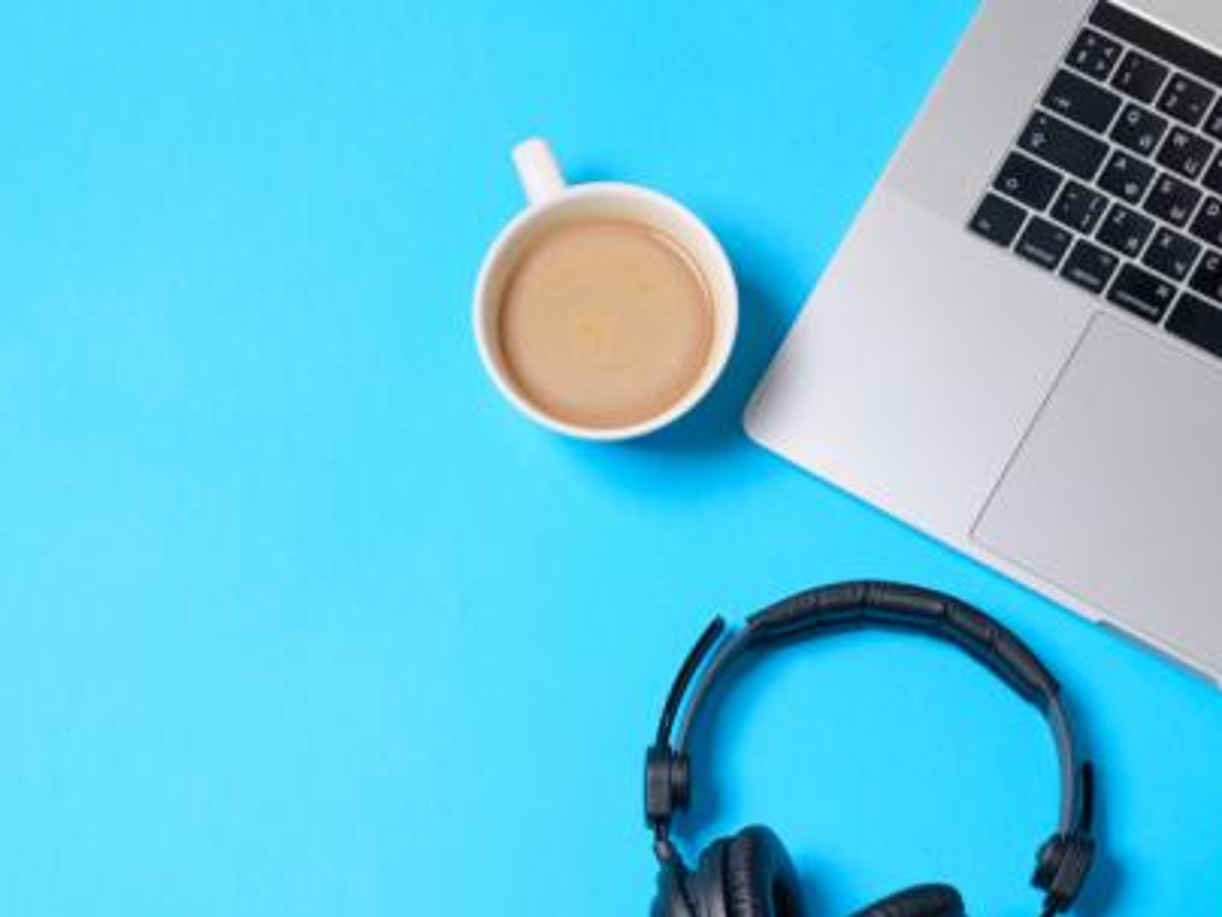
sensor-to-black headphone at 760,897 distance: 97.7 cm
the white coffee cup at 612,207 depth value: 104.3 cm
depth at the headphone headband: 103.5 cm
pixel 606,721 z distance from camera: 107.9 cm
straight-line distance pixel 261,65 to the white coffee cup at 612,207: 16.9 cm
